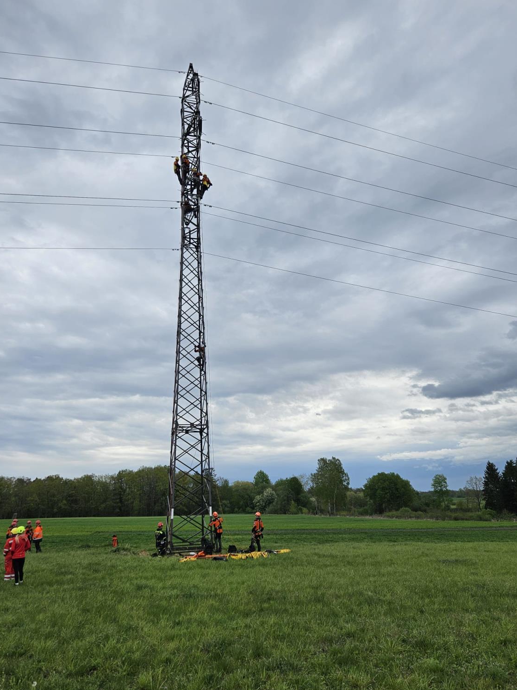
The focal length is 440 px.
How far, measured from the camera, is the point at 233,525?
60.9 metres

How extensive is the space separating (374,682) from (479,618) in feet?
15.6

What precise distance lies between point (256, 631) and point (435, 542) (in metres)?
30.9

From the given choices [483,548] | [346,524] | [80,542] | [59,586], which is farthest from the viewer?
[346,524]

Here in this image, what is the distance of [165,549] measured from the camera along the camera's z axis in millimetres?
24416

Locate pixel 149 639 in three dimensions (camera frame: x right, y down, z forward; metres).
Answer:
(-2.18, 5.90, 8.87)

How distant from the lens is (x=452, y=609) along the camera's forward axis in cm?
1127

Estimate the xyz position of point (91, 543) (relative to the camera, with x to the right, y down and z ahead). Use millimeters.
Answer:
(-12996, 15452, 34378)

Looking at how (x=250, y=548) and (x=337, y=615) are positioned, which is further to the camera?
(x=250, y=548)

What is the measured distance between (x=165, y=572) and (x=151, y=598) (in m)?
5.17

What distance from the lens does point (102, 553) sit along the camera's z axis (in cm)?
2624

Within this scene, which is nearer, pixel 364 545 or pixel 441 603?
pixel 441 603

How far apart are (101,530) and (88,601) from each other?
4791cm

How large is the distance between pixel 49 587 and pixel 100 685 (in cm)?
860

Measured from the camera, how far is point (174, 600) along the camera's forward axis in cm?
1222

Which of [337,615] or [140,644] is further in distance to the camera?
[337,615]

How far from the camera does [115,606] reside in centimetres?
1152

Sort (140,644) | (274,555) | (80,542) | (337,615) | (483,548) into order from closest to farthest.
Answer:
1. (140,644)
2. (337,615)
3. (274,555)
4. (483,548)
5. (80,542)

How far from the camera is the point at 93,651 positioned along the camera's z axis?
8280 millimetres

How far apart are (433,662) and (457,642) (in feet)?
4.96

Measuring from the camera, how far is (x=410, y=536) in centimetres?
4115

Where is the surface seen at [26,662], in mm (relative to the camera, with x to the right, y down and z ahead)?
(-4086, 5577, 7801)

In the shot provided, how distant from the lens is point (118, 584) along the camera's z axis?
1458cm
